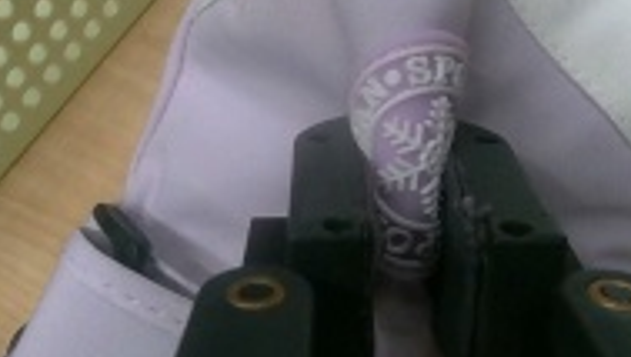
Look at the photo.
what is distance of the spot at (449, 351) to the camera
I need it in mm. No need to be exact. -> Approx. 85 mm.
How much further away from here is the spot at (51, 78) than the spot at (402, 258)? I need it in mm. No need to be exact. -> Approx. 251 mm.
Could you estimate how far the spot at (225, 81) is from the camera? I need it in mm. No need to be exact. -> Approx. 111 mm.
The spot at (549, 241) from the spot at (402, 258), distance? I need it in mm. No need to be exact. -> Approx. 23 mm.
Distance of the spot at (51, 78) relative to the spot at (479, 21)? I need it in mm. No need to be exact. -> Approx. 292 mm.
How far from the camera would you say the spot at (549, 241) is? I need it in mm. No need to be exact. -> Approx. 73 mm.
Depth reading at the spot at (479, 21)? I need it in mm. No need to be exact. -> Approx. 91 mm.
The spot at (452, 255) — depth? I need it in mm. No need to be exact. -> Approx. 85 mm.
